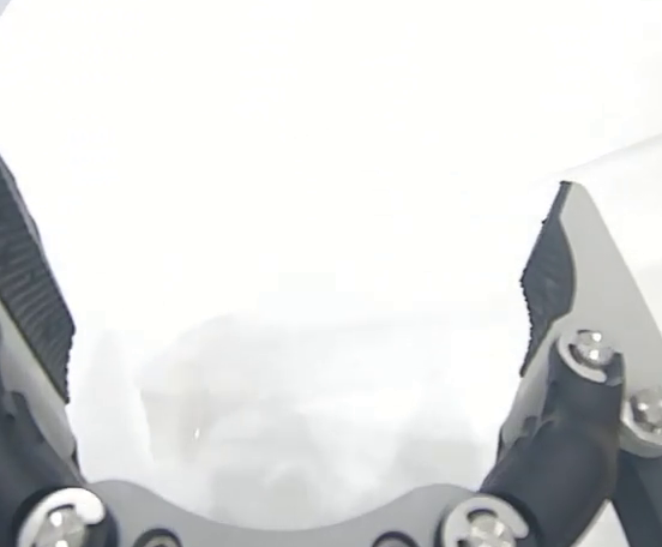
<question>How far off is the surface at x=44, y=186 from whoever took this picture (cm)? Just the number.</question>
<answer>24</answer>
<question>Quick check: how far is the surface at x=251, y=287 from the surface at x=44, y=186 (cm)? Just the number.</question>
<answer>11</answer>
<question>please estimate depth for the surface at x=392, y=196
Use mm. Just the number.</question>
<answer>235</answer>
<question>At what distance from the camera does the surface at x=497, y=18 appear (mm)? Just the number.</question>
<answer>285</answer>
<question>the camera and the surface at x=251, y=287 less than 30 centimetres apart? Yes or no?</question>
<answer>yes</answer>
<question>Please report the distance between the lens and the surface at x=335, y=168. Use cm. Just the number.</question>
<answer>24</answer>
